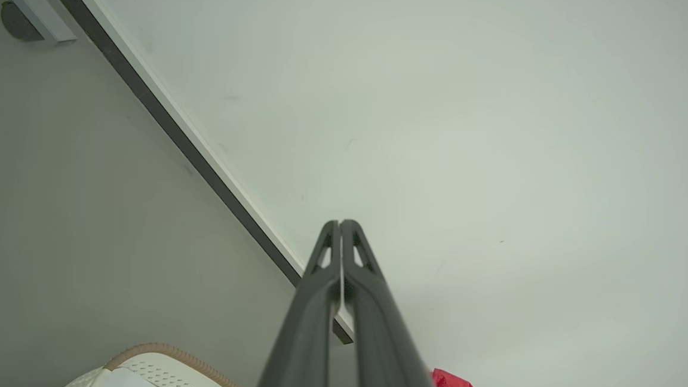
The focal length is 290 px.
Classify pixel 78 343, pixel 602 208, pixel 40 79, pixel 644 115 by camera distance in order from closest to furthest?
pixel 78 343
pixel 40 79
pixel 644 115
pixel 602 208

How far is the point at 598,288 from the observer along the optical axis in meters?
0.768

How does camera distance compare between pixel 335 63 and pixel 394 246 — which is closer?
pixel 335 63

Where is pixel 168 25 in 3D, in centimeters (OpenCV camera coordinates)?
(-33.7, -32.5, 54.9)

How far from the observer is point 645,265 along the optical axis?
2.353 feet

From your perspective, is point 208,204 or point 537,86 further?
point 208,204

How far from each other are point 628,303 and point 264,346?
0.998 metres

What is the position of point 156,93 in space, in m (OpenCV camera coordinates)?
(-0.400, -0.214, 0.608)

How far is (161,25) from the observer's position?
0.550 m

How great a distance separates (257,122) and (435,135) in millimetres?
380

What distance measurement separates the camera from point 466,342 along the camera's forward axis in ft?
3.069

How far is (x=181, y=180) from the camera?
0.649m

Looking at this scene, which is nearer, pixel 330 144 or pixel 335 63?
pixel 335 63

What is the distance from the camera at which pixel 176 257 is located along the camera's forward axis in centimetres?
56.3

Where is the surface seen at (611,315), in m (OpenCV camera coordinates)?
(0.775, 0.351, 0.812)

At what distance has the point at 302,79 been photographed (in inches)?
22.85

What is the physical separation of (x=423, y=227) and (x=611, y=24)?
51.1 cm

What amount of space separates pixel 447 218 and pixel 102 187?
0.714 metres

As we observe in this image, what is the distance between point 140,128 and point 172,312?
0.388 m

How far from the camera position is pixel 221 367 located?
0.553 meters

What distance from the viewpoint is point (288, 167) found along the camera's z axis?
0.681 metres

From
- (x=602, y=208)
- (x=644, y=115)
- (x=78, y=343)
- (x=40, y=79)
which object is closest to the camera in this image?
(x=78, y=343)

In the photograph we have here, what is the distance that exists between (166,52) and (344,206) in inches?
19.75
